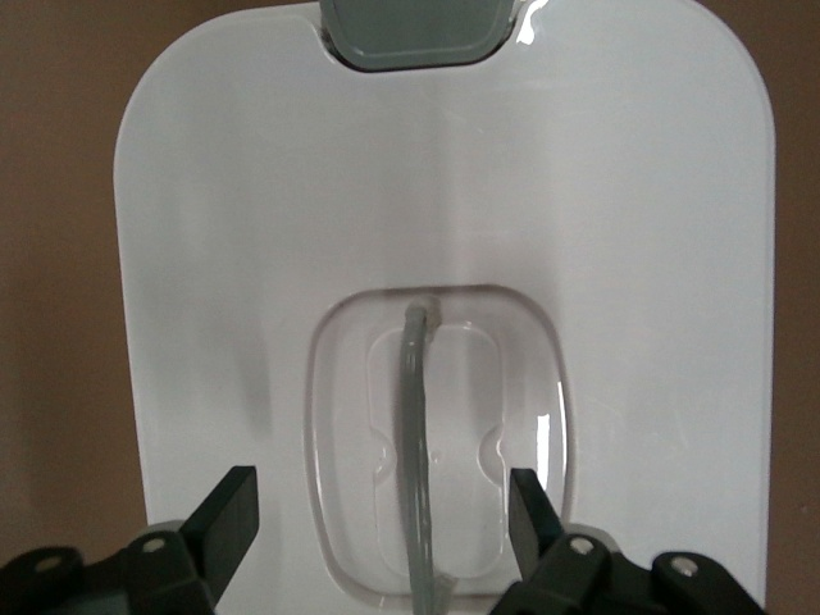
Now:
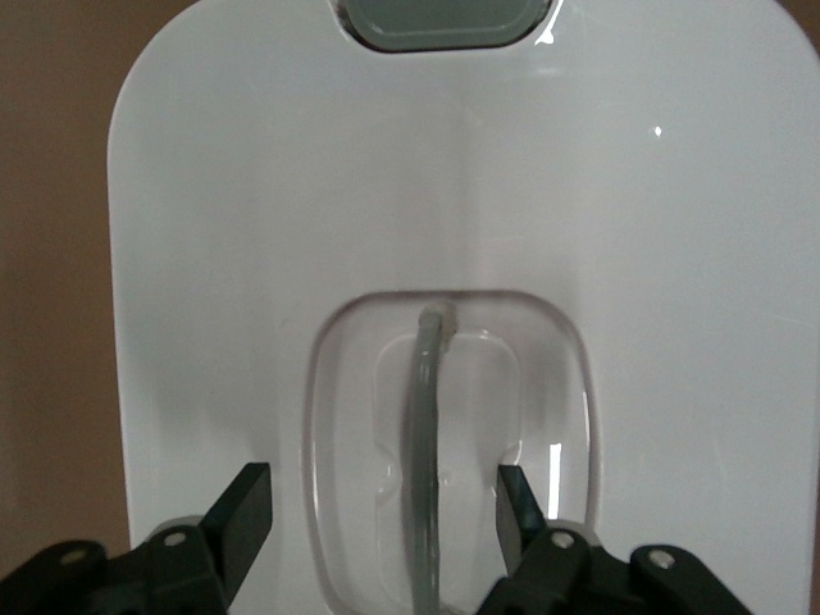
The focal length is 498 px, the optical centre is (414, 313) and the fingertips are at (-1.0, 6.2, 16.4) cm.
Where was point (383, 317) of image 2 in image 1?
[374, 312]
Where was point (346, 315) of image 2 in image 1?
[340, 312]
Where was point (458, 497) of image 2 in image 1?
[447, 474]
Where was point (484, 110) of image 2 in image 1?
[459, 122]
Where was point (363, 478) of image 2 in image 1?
[361, 460]
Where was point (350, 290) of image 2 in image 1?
[342, 289]
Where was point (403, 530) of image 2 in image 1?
[399, 506]
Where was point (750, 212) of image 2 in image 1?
[703, 207]
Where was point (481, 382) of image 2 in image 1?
[464, 369]
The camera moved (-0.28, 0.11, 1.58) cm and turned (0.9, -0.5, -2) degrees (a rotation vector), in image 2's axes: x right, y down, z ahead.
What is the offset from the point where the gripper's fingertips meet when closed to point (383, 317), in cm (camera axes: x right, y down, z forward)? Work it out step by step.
Match in image 1: (374, 312)
Lens distortion: small
Without the rotation = (374, 312) rotated by (-0.9, 0.5, 2) degrees = (378, 319)
Parallax in x = 378 - 383 = -5 px, too small to triangulate
Estimated depth: about 16.3 cm
Right of the camera = (x - centre x) * depth / focal length = (383 - 414) * 16.3 / 498 = -1.0 cm
Down from the camera = (y - centre y) * depth / focal length = (317 - 313) * 16.3 / 498 = 0.1 cm
From the fingertips = (right, down, depth) - fingertips = (-1.0, 0.1, 16.3) - (-1.0, 6.2, 16.4) = (0.0, -6.1, -0.1) cm
Between the fingers? no
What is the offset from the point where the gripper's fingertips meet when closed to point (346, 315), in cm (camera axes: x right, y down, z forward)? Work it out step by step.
Match in image 1: (340, 312)
Lens distortion: small
Without the rotation = (340, 312) rotated by (-0.9, 0.5, 2) degrees = (344, 317)
Parallax in x = 344 - 346 = -2 px, too small to triangulate
Estimated depth: about 16.4 cm
Right of the camera = (x - centre x) * depth / focal length = (346 - 414) * 16.4 / 498 = -2.2 cm
Down from the camera = (y - centre y) * depth / focal length = (315 - 313) * 16.4 / 498 = 0.1 cm
From the fingertips = (right, down, depth) - fingertips = (-2.2, 0.1, 16.4) - (-1.0, 6.2, 16.4) = (-1.2, -6.1, 0.0) cm
Between the fingers? no
